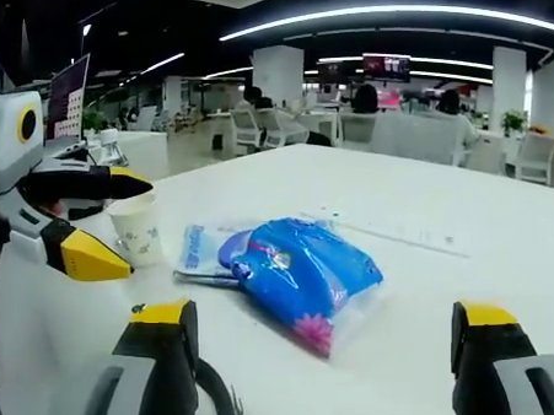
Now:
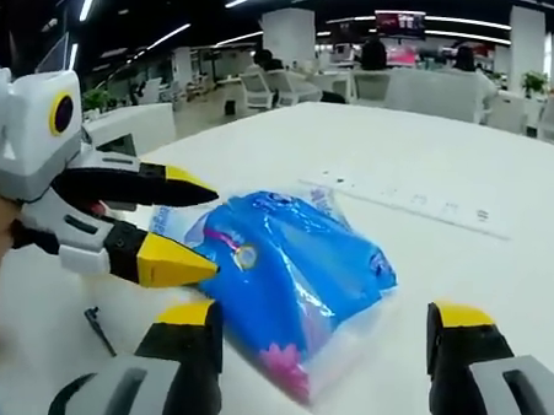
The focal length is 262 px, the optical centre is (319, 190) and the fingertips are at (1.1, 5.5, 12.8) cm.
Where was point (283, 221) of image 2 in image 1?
[309, 237]
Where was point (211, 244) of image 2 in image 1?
[253, 253]
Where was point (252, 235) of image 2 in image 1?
[287, 246]
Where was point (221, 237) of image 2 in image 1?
[261, 248]
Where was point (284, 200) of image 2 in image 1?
[305, 224]
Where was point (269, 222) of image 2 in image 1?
[300, 237]
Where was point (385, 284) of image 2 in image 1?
[375, 279]
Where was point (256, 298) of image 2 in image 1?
[291, 287]
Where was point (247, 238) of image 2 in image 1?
[282, 248]
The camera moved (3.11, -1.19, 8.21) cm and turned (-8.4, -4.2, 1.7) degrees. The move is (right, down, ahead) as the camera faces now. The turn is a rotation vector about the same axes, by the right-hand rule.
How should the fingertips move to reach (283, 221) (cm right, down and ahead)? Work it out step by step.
Match in image 1: (309, 237)
Lens distortion: small
Corrected for the turn = (309, 237) rotated by (8.4, 4.2, -1.7) degrees = (329, 198)
Shift in x = 329 - 283 = 46 px
Pixels from centre = 329 - 319 = 10 px
Depth = (focal length * move right - pixels from centre * move ahead) / shift = (262 * 3.11 - 10 * 8.21) / 46 = (814.82 - 82.1) / 46 = 732.72 / 46 = 15.9 cm
Right of the camera = (x - centre x) * depth / focal length = (283 - 319) * 15.9 / 262 = -2.2 cm
Down from the camera = (y - centre y) * depth / focal length = (221 - 190) * 15.9 / 262 = 1.9 cm
Offset = (right, down, depth) - fingertips = (-2.2, 1.9, 15.9) - (1.1, 5.5, 12.8) = (-3.3, -3.6, 3.1) cm
Between the fingers? no
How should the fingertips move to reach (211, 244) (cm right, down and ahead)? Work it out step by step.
Match in image 1: (253, 253)
Lens distortion: small
Corrected for the turn = (253, 253) rotated by (8.4, 4.2, -1.7) degrees = (276, 214)
Shift in x = 276 - 211 = 65 px
Pixels from centre = 276 - 319 = -43 px
Depth = (focal length * move right - pixels from centre * move ahead) / shift = (262 * 3.11 - (-43) * 8.21) / 65 = (814.82 - (-353.03)) / 65 = 1167.85 / 65 = 18.0 cm
Right of the camera: about -8.1 cm
Down from the camera: about 4.0 cm
Offset = (right, down, depth) - fingertips = (-8.1, 4.0, 18.0) - (1.1, 5.5, 12.8) = (-9.2, -1.5, 5.2) cm
Between the fingers? no
